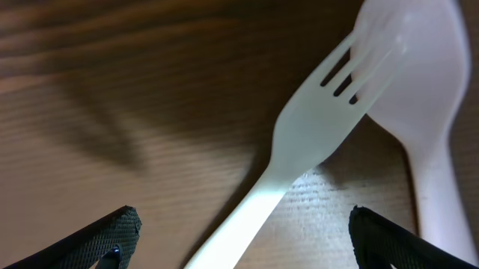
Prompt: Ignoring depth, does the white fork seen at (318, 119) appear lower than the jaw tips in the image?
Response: No.

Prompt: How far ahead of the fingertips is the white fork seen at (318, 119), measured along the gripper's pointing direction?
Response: That'd be 1.9 cm.

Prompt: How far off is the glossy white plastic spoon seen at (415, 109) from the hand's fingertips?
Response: It measures 8.0 cm.

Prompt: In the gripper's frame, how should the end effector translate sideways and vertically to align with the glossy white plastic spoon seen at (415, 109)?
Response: Go 6.7 cm right and 4.0 cm up.

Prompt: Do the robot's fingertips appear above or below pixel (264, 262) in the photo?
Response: In the photo, the robot's fingertips are above pixel (264, 262).

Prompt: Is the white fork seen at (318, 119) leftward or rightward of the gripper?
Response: Hmm, right.

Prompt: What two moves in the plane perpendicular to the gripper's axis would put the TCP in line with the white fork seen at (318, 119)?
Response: It's 3.1 cm right and 3.5 cm up.

